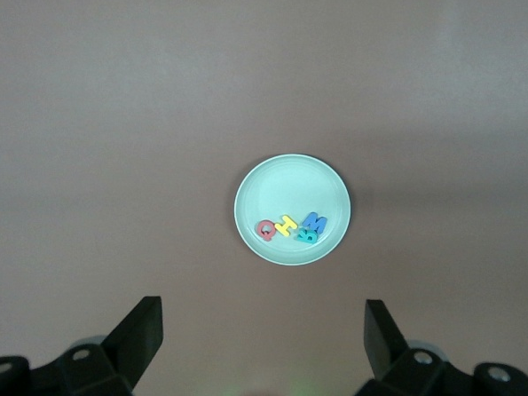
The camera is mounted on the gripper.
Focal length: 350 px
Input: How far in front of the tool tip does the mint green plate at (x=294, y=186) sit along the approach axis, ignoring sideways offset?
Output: 444 millimeters
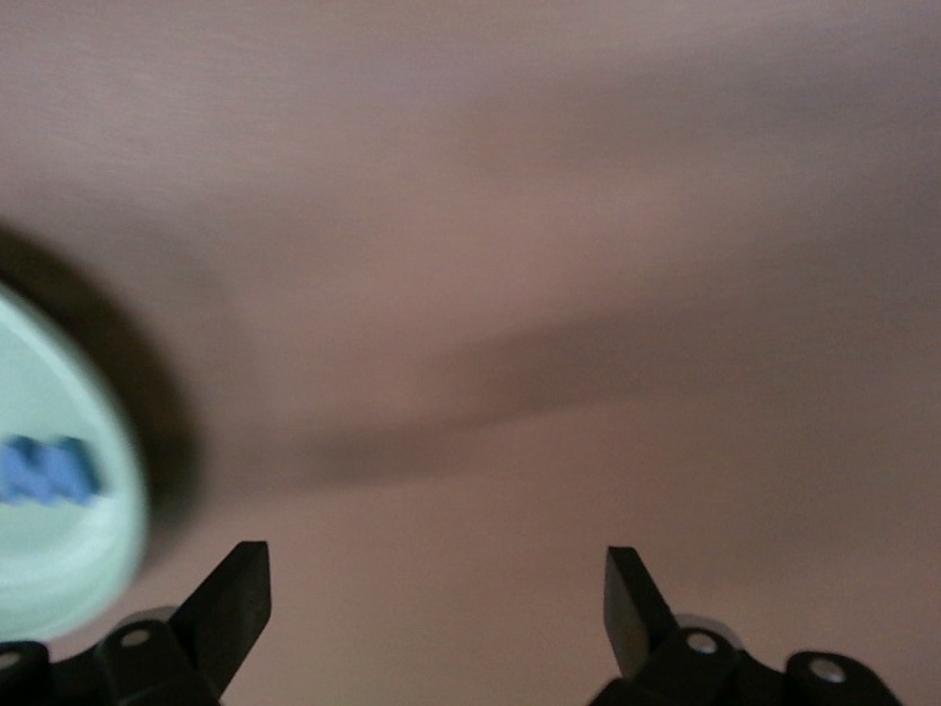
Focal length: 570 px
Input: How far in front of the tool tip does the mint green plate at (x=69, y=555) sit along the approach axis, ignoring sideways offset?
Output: 90 millimeters
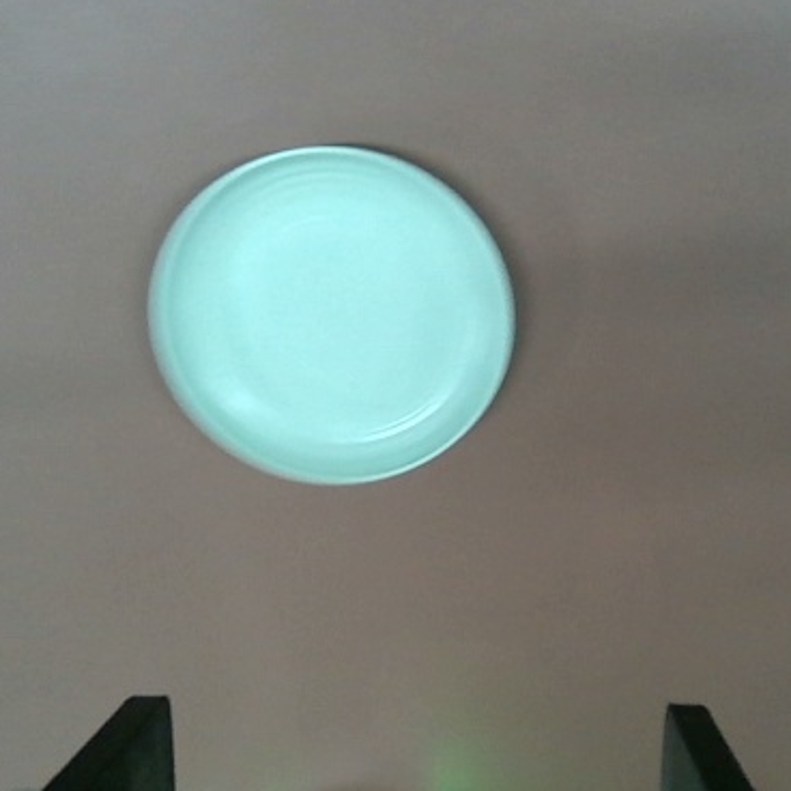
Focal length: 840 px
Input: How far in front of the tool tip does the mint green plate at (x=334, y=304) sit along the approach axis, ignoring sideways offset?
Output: 333 millimeters
